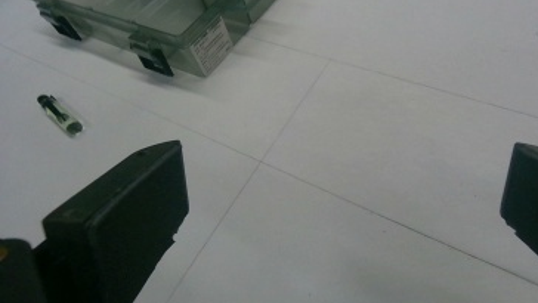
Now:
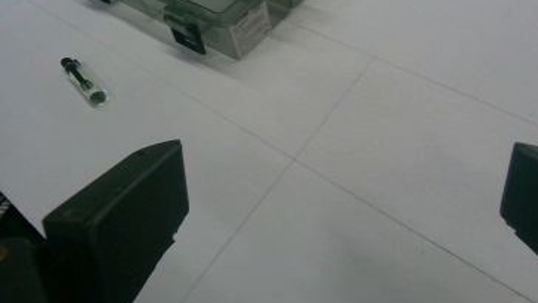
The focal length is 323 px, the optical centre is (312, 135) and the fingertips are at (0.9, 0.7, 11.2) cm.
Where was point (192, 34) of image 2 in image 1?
[157, 58]
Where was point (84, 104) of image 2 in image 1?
[62, 135]
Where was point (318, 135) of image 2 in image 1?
[282, 137]
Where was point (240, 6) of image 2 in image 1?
[198, 27]
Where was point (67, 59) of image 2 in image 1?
[43, 97]
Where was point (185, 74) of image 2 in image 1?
[155, 97]
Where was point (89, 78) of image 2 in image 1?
[65, 111]
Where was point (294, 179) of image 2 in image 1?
[263, 180]
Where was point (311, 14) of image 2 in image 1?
[269, 27]
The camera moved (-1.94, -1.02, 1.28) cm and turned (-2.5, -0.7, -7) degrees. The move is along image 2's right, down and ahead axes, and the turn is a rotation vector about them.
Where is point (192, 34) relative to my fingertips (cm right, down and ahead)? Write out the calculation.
Match in image 1: (157, 58)
Lens distortion: small
With the camera's turn undone = (157, 58) rotated by (2.5, 0.7, 7) degrees = (171, 25)
Disparity in x = 171 - 192 = -21 px
Pixels from centre = 171 - 312 = -141 px
Depth = (focal length * move right - pixels from centre * move ahead) / disparity = (323 * (-1.94) - (-141) * 1.28) / (-21) = (-626.62 - (-180.48)) / (-21) = -446.14 / (-21) = 21.2 cm
Right of the camera = (x - centre x) * depth / focal length = (192 - 312) * 21.2 / 323 = -7.9 cm
Down from the camera = (y - centre y) * depth / focal length = (34 - 135) * 21.2 / 323 = -6.6 cm
From the fingertips = (right, down, depth) - fingertips = (-7.9, -6.6, 21.2) - (0.9, 0.7, 11.2) = (-8.8, -7.3, 10.0) cm
Between the fingers? no
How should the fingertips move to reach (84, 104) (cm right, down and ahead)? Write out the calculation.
Match in image 1: (62, 135)
Lens distortion: small, but the parallax is too slight for a reliable depth
Estimated depth ~ 21.6 cm
Right of the camera ~ -15.4 cm
Down from the camera ~ -2.1 cm
From the fingertips = (right, down, depth) - fingertips = (-15.4, -2.1, 21.6) - (0.9, 0.7, 11.2) = (-16.3, -2.8, 10.4) cm
Between the fingers? no
